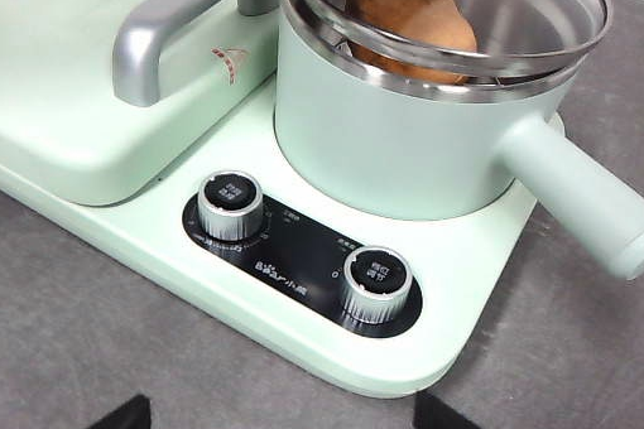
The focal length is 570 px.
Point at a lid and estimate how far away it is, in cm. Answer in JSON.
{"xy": [486, 25], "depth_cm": 33.0}
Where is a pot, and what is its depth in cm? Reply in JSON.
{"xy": [395, 145], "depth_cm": 27.4}
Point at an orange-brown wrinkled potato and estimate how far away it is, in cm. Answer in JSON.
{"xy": [404, 5], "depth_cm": 29.6}
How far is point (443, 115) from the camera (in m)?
0.256
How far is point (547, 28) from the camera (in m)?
0.308
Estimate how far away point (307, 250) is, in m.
0.295
